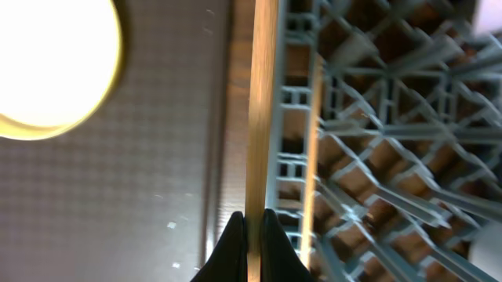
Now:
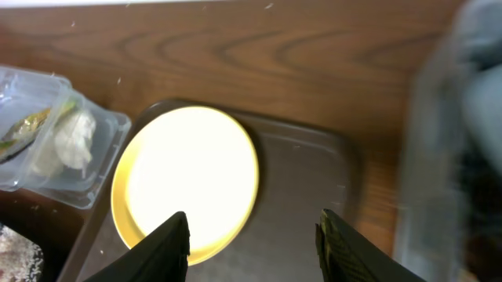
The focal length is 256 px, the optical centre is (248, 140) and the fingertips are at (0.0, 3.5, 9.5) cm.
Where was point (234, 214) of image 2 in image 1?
[95, 85]
